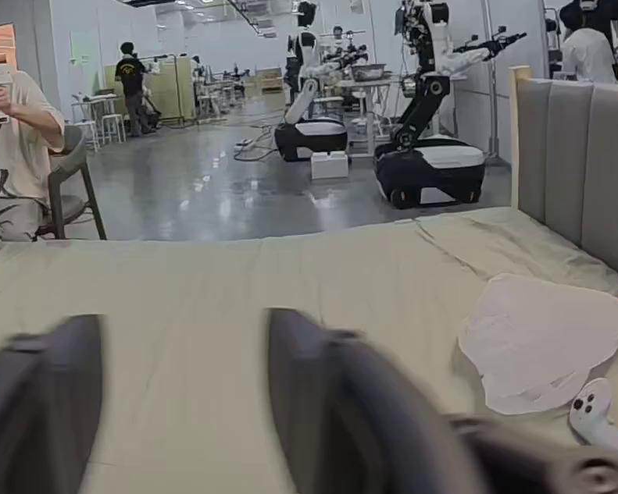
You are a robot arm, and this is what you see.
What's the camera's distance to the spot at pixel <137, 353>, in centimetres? about 70.8 cm
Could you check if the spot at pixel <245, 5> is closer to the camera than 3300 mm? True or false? false
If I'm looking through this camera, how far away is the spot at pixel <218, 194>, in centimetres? about 350.5 cm
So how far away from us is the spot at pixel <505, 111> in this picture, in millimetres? about 3268 mm
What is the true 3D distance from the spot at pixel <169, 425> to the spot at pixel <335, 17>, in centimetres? about 765.9 cm
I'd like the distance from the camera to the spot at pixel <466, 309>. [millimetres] about 800 mm
